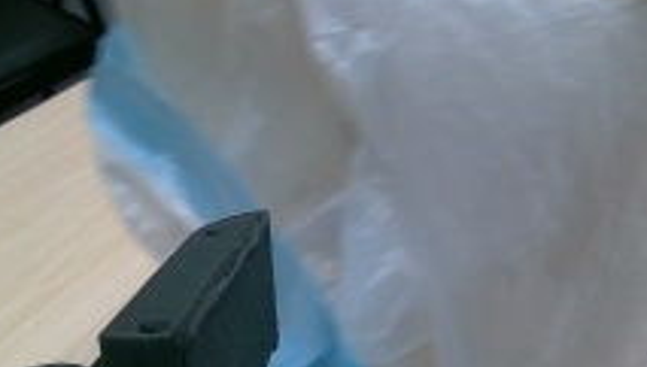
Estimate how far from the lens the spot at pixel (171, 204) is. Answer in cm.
16.8 cm.

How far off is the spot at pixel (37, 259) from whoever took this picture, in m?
0.466 m.

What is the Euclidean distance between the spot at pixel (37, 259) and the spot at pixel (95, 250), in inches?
1.4 in.

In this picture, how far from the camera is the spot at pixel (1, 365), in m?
0.401 m.

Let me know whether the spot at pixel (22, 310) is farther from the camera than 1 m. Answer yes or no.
No.

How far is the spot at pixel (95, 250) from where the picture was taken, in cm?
47.0 cm.

